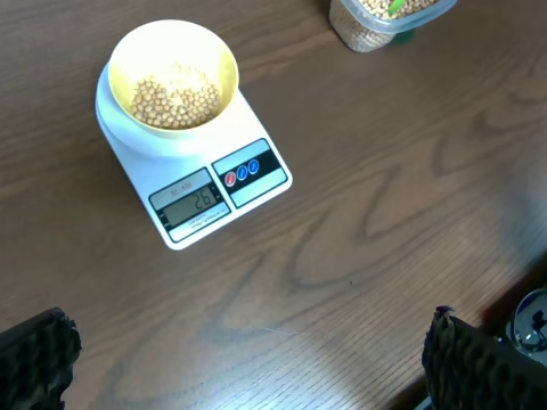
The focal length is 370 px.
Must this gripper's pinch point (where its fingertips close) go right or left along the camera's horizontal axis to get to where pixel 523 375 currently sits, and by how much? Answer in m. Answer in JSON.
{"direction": "right", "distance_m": 0.050}

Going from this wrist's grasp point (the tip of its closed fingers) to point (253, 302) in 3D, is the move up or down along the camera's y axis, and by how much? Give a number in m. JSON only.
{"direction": "down", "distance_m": 0.065}

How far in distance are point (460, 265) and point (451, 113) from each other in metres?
0.199

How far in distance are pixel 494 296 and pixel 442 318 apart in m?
0.406

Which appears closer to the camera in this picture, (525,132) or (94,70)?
(94,70)

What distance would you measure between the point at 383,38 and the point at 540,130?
0.255 m

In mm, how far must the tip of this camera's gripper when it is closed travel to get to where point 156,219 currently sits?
288

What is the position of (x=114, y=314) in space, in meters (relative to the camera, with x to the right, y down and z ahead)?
(-0.153, 0.105, 0.346)

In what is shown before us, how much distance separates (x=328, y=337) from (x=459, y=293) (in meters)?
0.163

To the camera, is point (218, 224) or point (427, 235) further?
point (427, 235)

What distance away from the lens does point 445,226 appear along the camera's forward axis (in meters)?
0.445

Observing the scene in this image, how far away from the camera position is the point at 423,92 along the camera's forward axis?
492mm

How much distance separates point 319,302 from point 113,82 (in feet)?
0.963

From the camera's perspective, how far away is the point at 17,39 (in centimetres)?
40.2

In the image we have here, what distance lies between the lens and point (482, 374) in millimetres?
77

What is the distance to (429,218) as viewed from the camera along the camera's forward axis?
0.443 m

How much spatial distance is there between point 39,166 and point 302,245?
287 millimetres

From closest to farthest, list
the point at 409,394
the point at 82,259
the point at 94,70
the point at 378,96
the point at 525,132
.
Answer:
the point at 82,259, the point at 409,394, the point at 94,70, the point at 378,96, the point at 525,132

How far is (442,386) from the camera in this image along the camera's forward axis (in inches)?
3.60

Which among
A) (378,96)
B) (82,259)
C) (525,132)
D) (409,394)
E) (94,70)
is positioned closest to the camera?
(82,259)

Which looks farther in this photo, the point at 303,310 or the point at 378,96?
the point at 378,96

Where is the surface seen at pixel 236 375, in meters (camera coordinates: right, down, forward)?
(-0.036, 0.164, 0.354)

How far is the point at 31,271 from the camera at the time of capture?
0.341 m

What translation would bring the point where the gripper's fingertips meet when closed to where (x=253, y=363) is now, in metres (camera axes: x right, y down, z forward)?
(-0.014, 0.121, 0.265)

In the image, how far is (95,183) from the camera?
37.5 centimetres

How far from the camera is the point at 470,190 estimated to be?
465mm

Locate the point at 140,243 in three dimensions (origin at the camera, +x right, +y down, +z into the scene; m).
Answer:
(-0.135, 0.039, 0.369)
